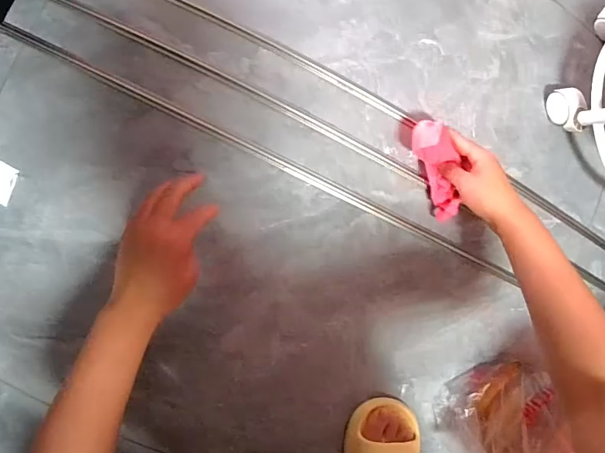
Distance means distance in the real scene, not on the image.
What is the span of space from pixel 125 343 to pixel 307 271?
254 mm

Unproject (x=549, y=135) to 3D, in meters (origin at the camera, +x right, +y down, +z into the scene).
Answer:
(0.349, -0.129, 0.602)

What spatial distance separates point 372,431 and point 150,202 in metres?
0.393

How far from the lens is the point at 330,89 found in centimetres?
53.6

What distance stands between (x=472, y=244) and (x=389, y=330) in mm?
156

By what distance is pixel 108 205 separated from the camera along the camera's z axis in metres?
0.506

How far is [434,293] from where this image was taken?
0.599 metres

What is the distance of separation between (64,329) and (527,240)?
1.760 ft

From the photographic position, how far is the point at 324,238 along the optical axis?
56.2cm

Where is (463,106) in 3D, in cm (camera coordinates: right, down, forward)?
(20.5, -15.4, 57.2)

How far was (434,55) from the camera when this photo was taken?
555 millimetres

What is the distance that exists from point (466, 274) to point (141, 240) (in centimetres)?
41.2

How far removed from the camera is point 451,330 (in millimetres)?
606

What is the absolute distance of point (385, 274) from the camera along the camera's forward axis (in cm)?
58.3

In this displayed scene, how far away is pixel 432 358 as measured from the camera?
606mm

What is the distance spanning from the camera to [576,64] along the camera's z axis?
1.940 ft

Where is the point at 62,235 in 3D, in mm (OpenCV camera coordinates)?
(-278, 12, 500)
